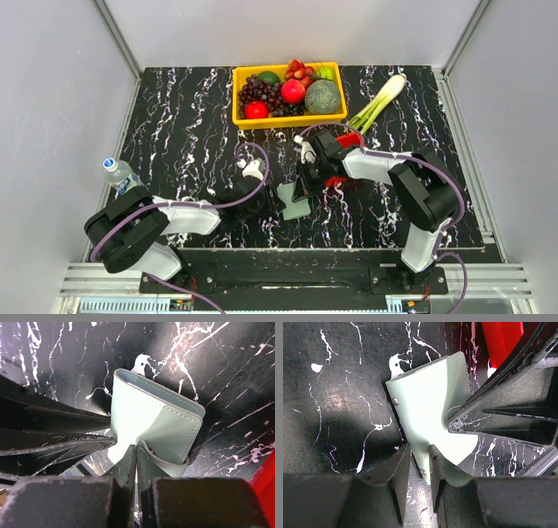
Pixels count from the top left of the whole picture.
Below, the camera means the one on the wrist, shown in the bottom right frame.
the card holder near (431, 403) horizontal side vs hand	right
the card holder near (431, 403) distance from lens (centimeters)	14.1
